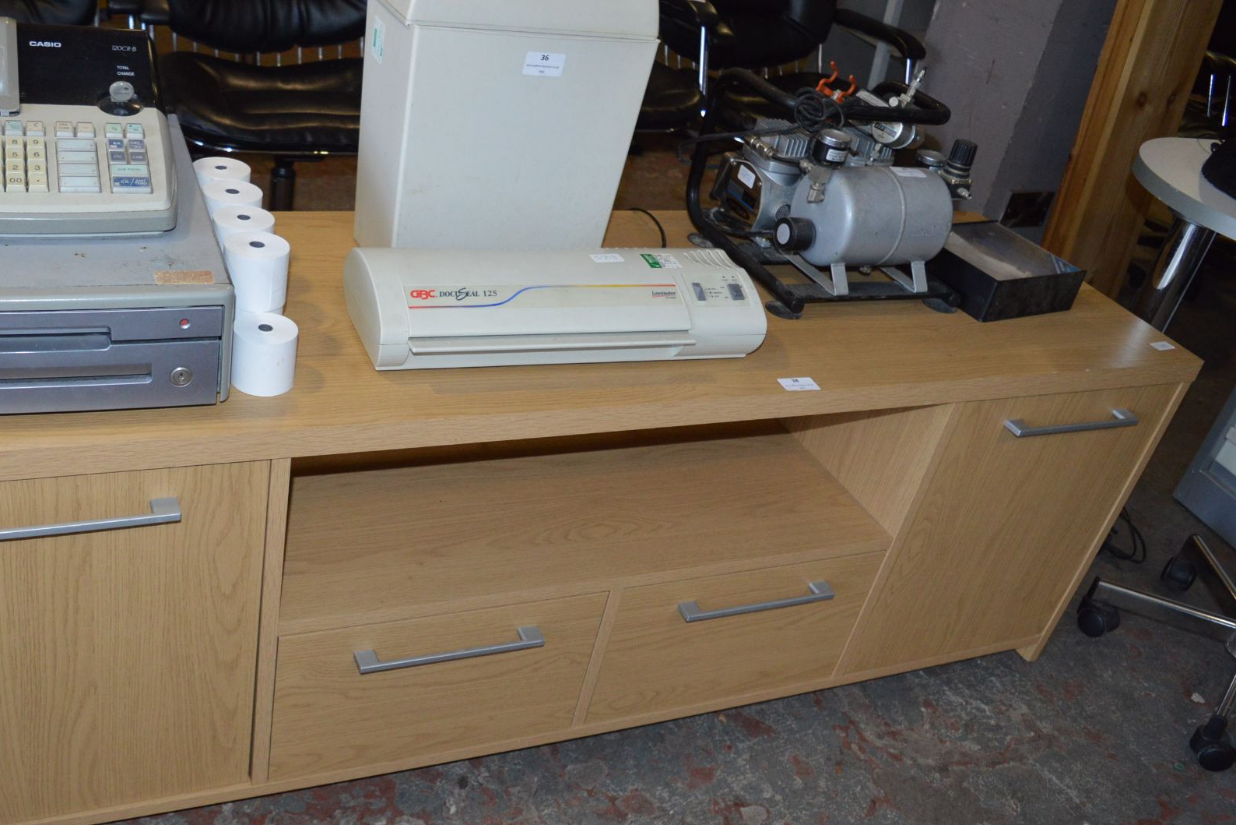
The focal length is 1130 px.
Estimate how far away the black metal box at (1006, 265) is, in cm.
169.0
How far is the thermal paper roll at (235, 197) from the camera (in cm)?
133.9
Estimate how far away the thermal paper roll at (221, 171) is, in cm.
140.4
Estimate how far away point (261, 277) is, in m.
1.221
